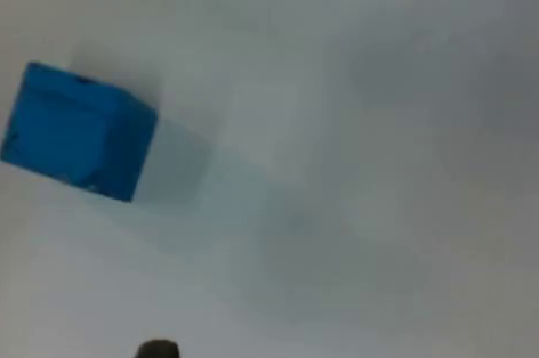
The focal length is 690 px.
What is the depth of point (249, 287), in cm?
33.6
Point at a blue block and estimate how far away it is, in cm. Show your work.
Pixel: (79, 130)
Edges: (14, 110), (146, 153)
Apparent size = √((146 - 14)² + (153 - 110)²) = 139 px
Physical size ≈ 6.7 cm
Depth = focal length × physical size / apparent size = 690 × 6.7 / 139 = 33.3 cm
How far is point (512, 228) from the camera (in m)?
0.309
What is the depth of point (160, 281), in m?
0.347
